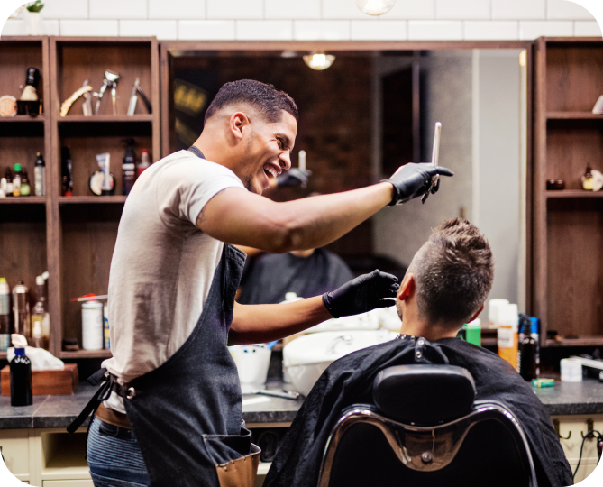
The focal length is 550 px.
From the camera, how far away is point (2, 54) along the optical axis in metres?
2.57

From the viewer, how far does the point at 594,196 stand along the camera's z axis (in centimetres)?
262

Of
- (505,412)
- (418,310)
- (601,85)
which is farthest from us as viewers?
(601,85)

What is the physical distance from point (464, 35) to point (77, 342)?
235 cm

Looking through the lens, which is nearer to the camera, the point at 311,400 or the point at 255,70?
the point at 311,400

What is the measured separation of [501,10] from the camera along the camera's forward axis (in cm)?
268

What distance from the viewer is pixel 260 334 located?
1.59m

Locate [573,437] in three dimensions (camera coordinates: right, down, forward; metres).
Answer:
(1.11, 0.79, 2.25)

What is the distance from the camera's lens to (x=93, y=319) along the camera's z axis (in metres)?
2.54

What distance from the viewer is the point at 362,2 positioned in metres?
2.43

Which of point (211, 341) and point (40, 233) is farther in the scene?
point (40, 233)

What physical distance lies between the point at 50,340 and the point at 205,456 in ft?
5.04

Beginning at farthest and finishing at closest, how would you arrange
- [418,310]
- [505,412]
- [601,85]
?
[601,85] > [418,310] > [505,412]

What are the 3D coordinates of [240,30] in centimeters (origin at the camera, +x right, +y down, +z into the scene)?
(-29, -101, 262)

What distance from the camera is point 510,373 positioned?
1.44m

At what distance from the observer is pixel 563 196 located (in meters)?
2.59

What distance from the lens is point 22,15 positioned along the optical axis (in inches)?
101

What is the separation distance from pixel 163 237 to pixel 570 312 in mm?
2278

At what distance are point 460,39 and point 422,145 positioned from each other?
531mm

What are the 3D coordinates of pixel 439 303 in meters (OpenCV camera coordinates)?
(0.35, 0.15, 1.41)

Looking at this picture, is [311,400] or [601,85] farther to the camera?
[601,85]

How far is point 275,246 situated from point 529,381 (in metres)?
1.92

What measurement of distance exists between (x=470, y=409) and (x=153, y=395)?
2.28 ft
